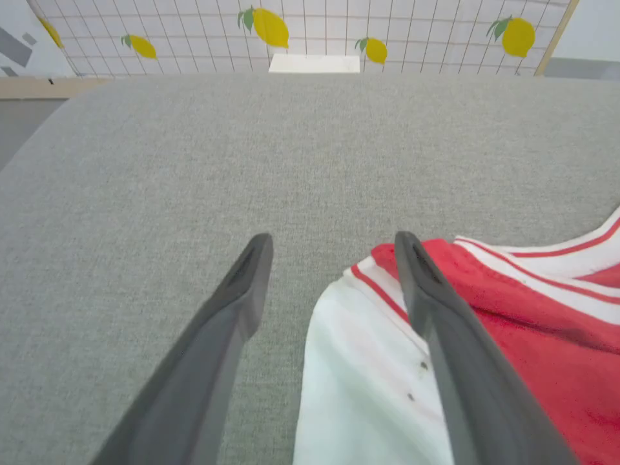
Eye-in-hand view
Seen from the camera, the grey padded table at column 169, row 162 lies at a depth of 24.1 cm.
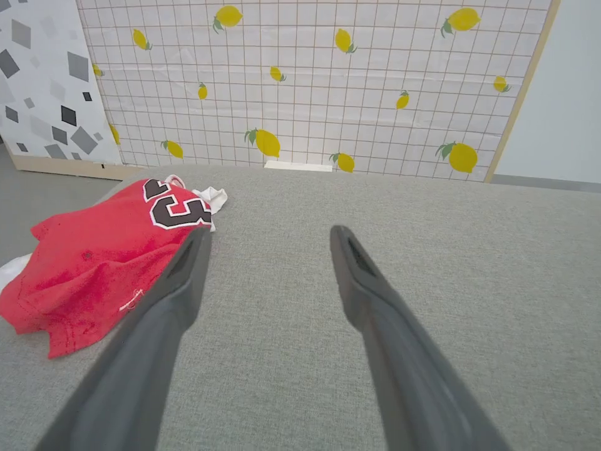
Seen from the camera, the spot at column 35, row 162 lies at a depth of 109.8 cm.
